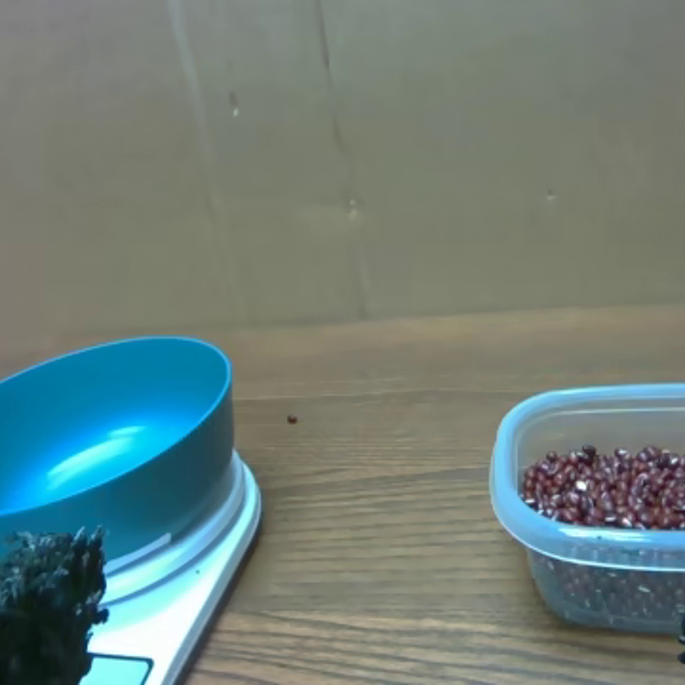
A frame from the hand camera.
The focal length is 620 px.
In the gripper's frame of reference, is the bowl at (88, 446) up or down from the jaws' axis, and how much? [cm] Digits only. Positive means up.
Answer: -15.6
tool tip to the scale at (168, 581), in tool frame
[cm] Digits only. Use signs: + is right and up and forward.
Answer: -12.1, -17.0, 16.0
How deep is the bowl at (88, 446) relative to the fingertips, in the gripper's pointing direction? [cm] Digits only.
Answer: 25.8
